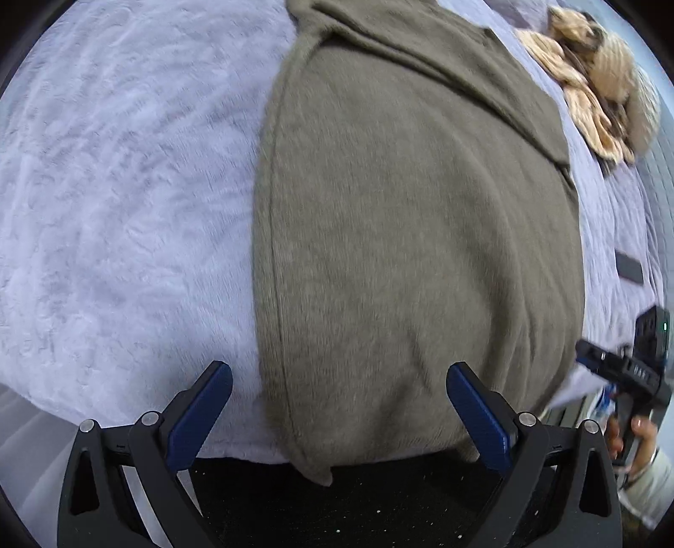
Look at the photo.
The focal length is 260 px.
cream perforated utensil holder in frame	No
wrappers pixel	Wrappers not visible
